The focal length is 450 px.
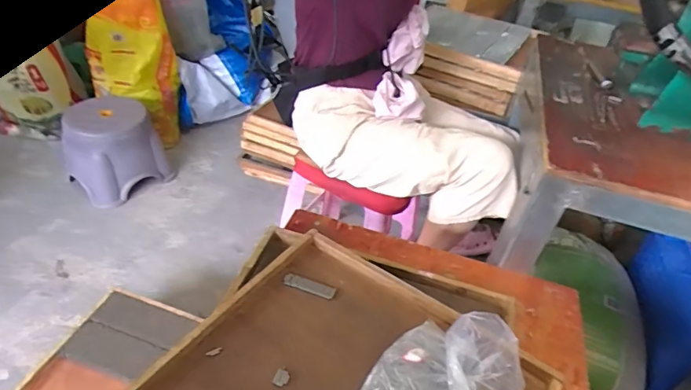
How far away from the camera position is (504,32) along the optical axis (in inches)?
56.20

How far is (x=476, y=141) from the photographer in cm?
87.7

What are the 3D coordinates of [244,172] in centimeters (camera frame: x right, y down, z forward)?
(-37.5, -8.3, 168.4)

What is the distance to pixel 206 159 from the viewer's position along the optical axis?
5.741ft

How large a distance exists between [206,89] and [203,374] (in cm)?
149.9

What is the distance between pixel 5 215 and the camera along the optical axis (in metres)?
1.481

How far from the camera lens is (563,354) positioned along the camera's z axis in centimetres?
65.9

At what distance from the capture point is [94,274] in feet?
4.263

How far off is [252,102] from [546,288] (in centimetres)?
149.7

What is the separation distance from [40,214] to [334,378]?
135.4 cm

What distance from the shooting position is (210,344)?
1.867 ft

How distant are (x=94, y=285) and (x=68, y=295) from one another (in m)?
0.065

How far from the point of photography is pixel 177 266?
4.369 ft

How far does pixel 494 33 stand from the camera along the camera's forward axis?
139.8cm

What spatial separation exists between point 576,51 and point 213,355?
38.87 inches

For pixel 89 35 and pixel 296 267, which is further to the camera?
pixel 89 35

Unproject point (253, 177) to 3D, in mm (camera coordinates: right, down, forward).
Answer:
(-343, -66, 1685)

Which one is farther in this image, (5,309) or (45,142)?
(45,142)

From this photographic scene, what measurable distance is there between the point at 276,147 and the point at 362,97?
693 mm

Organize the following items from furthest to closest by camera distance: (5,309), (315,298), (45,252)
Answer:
(45,252) > (5,309) > (315,298)

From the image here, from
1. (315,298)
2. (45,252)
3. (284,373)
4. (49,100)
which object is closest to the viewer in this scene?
(284,373)

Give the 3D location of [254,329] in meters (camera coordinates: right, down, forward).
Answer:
(-0.119, 0.176, 0.593)

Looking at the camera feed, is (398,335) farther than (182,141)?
No
